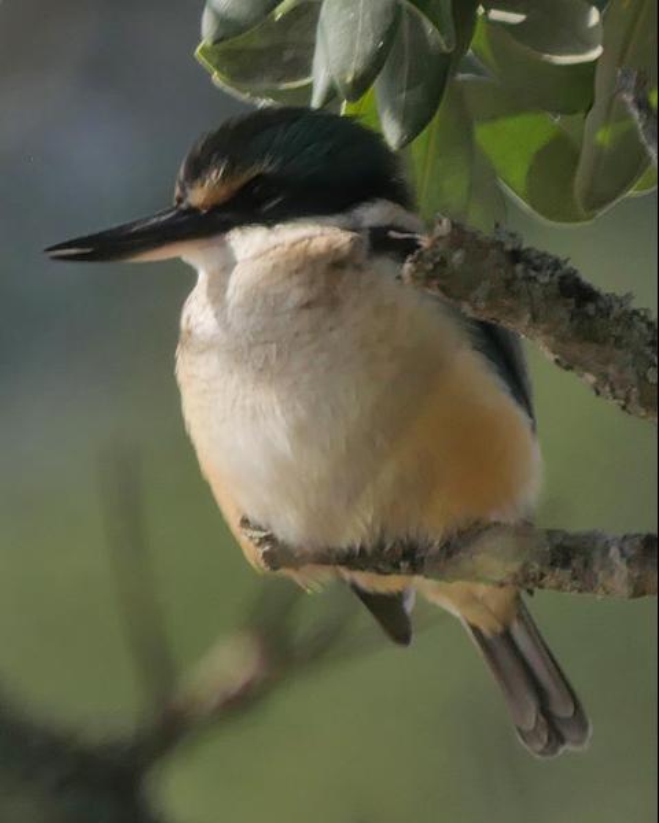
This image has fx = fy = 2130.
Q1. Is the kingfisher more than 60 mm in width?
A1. yes

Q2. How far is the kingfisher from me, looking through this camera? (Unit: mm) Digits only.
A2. 572

